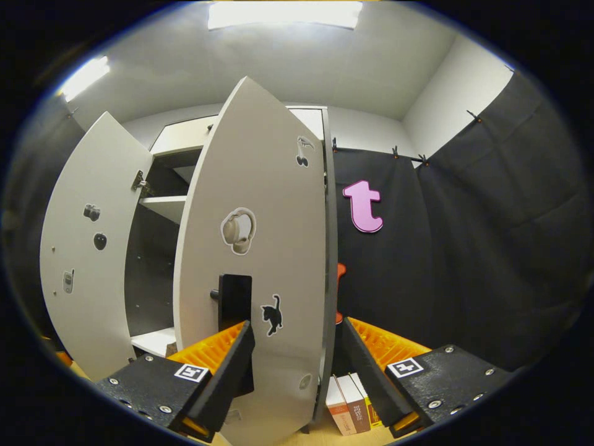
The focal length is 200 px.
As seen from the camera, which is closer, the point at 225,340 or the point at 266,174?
the point at 225,340

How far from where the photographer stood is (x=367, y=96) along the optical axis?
1444 mm

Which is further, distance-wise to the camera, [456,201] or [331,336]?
[456,201]

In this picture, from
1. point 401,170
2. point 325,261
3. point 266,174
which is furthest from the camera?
point 401,170

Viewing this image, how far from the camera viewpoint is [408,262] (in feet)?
2.393

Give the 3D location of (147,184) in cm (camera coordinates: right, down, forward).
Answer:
(-41.2, -12.3, 42.0)

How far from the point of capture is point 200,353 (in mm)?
83

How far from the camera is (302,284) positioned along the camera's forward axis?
10.95 inches

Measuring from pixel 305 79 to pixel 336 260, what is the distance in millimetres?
1873

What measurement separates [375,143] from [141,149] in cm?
162.8

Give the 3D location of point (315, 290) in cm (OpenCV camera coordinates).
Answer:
(3.0, 12.5, 30.4)

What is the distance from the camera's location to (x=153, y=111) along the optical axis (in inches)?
60.06

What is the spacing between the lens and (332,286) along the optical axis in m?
0.324

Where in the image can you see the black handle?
[234,300]

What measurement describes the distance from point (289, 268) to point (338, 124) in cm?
170.5

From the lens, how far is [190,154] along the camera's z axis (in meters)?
0.464

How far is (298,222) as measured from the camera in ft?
0.973
